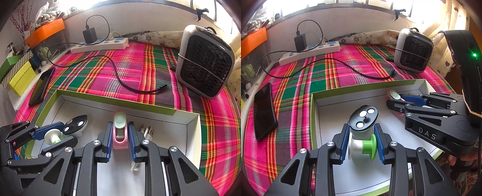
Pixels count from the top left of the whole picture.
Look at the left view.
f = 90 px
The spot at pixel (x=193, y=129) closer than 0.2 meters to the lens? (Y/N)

Y

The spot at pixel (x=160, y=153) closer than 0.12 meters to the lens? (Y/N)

Y

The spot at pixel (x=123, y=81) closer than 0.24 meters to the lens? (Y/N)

Y

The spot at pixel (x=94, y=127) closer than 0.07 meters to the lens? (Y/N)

N

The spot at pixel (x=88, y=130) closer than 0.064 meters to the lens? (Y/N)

N

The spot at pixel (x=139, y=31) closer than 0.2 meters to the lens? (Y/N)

N

